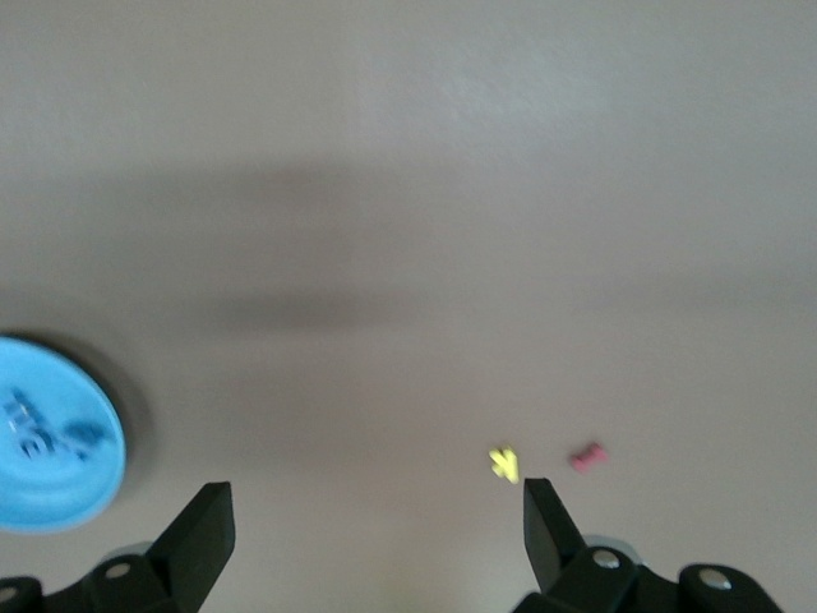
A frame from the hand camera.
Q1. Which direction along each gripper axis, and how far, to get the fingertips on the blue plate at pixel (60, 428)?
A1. 31.1 centimetres to the left, then 8.4 centimetres down, then 28.4 centimetres forward.

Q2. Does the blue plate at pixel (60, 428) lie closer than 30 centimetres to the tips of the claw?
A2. No.

